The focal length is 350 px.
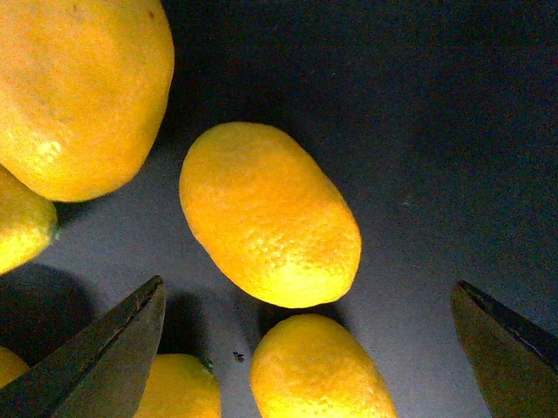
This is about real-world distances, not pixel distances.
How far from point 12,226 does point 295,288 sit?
0.317ft

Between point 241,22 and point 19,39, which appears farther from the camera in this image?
point 241,22

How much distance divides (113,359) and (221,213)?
53mm

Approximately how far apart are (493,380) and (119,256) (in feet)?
0.472

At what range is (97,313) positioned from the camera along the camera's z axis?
15.7 centimetres

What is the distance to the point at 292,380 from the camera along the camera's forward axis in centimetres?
12.9

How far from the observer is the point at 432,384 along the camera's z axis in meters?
0.181

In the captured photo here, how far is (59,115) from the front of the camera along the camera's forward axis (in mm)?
96

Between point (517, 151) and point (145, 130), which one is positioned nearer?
point (145, 130)

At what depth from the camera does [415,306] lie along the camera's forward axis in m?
0.173

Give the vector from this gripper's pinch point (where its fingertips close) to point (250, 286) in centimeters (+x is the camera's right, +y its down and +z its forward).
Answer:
(-1.8, 0.3, 2.0)

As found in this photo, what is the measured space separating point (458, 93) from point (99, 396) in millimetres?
172

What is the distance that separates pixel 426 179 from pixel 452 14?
72mm

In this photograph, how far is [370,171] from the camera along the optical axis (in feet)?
0.521

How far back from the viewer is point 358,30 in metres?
0.147

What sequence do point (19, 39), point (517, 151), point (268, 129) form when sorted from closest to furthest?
point (19, 39), point (268, 129), point (517, 151)

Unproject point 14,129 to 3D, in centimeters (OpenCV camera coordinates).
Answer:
(-7.4, -2.4, 9.6)

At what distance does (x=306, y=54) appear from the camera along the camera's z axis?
0.482ft

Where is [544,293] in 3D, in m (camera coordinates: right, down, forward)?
(0.138, 0.042, 0.179)

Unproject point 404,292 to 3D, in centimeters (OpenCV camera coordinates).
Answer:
(6.2, 3.9, 17.1)

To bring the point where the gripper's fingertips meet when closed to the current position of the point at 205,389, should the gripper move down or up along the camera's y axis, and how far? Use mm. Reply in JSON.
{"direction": "down", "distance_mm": 50}

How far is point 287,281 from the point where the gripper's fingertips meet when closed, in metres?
0.015

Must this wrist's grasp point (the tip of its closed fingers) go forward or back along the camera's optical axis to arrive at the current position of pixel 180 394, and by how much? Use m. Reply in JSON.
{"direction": "forward", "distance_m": 0.032}

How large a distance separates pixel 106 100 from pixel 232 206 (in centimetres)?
4.8

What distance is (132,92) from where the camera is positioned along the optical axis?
0.103m

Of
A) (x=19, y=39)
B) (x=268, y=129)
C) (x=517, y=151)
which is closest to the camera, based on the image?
(x=19, y=39)

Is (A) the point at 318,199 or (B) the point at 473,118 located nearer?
(A) the point at 318,199
